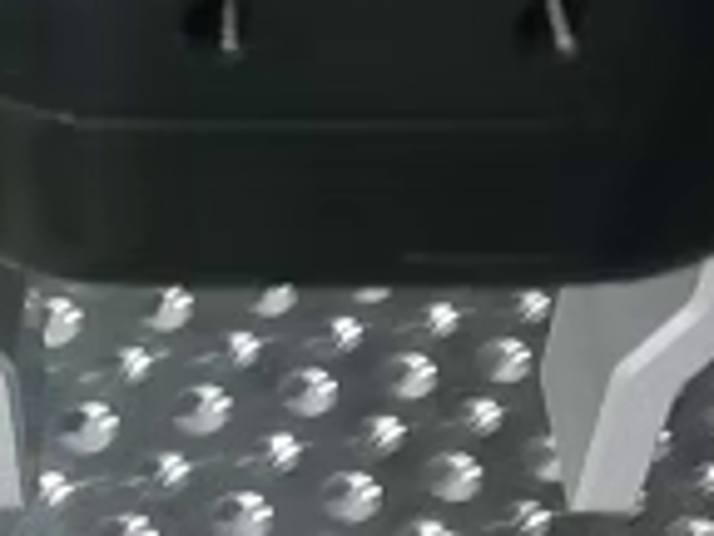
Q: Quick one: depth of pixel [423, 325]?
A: The depth is 27.1 centimeters.
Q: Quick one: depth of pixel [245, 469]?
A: The depth is 24.1 centimeters.
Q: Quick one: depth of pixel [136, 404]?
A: The depth is 24.0 centimeters.
